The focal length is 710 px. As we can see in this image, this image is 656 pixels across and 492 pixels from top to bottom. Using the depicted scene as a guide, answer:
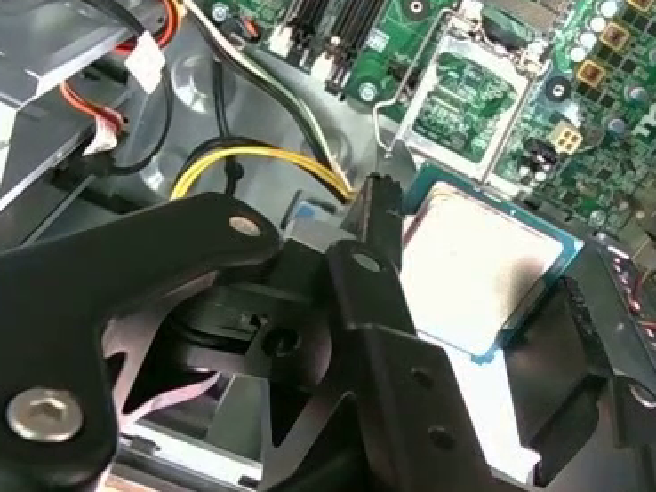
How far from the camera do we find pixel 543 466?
122 mm

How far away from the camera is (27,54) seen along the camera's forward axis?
22.1cm

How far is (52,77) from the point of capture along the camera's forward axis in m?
0.216

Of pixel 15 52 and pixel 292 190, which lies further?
pixel 292 190

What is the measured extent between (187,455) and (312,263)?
0.153m

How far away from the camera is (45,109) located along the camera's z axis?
297 millimetres

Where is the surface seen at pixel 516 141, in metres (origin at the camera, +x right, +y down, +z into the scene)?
(0.091, -0.051, 0.337)

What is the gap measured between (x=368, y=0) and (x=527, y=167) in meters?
0.107

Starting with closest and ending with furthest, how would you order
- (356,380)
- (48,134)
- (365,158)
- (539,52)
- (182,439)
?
(356,380), (182,439), (48,134), (539,52), (365,158)

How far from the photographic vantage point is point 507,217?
14.0cm

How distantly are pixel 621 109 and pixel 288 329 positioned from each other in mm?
269

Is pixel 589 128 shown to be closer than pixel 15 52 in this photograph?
No

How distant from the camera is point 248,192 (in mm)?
376

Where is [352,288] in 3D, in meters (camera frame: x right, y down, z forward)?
(0.004, 0.006, 0.104)

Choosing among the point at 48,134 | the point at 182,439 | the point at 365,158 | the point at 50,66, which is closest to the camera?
the point at 50,66

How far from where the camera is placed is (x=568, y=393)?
0.121 m

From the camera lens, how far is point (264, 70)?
33.4 centimetres

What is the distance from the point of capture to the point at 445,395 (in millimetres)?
85

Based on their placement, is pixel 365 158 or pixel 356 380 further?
pixel 365 158

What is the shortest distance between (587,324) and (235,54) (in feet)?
0.766

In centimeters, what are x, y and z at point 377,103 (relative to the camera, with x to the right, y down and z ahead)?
(2.4, -6.6, 33.4)

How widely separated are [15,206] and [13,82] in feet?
0.256

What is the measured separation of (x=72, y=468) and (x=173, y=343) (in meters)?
0.042
